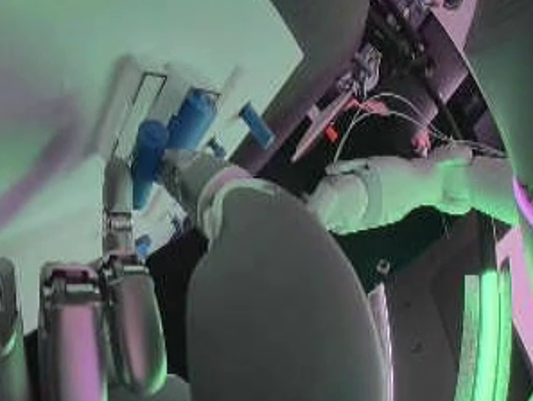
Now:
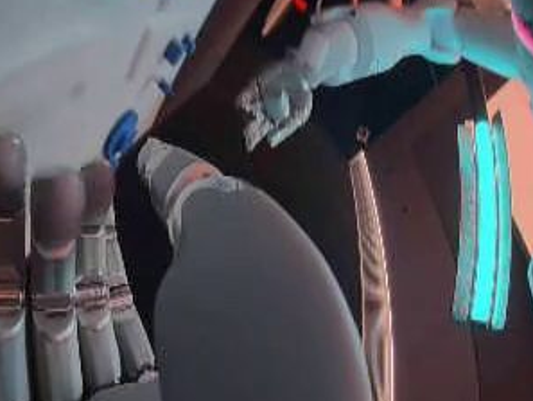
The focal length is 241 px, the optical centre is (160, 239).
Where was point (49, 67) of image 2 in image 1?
[73, 218]
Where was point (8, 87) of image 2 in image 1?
[40, 230]
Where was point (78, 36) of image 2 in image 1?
[99, 199]
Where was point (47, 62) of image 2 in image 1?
[72, 215]
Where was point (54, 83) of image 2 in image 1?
[77, 227]
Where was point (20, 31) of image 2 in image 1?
[53, 199]
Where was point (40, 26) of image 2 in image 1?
[69, 195]
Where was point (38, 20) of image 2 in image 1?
[67, 192]
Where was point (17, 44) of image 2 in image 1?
[50, 206]
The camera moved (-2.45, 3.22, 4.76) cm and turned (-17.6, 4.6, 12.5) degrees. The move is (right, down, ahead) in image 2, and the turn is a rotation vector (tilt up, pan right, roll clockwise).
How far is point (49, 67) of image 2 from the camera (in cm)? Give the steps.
In image 1: (73, 218)
Lens distortion: too large to triangulate
Depth: about 12.4 cm
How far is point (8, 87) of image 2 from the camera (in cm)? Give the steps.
In image 1: (40, 230)
Lens distortion: too large to triangulate
Depth: about 10.5 cm
